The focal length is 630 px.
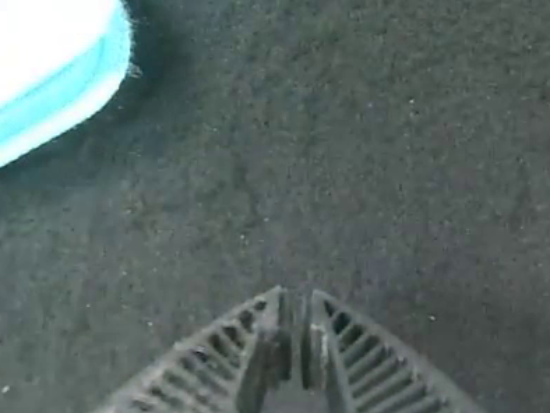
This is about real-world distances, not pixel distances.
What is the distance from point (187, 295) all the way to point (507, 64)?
0.113m

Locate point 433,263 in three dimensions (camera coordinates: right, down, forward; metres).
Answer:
(0.042, 0.015, 0.165)

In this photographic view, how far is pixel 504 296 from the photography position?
160 mm

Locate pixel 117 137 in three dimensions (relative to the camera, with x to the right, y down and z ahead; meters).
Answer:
(-0.046, -0.020, 0.191)

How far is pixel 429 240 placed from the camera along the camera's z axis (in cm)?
16.7

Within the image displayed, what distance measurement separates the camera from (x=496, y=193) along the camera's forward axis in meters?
0.169

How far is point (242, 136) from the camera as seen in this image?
185 millimetres

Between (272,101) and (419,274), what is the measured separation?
67 mm

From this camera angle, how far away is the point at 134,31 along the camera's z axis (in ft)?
0.662

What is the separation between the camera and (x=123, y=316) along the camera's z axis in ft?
0.566

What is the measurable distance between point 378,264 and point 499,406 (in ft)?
0.151

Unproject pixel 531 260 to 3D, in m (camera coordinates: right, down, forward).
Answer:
(0.067, 0.014, 0.162)

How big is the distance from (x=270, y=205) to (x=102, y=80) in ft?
0.205

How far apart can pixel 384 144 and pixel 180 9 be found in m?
0.078

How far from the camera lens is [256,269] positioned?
17.2 cm

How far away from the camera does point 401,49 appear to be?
0.188m

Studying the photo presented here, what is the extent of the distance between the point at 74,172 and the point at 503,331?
12.7 centimetres

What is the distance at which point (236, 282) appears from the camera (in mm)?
171
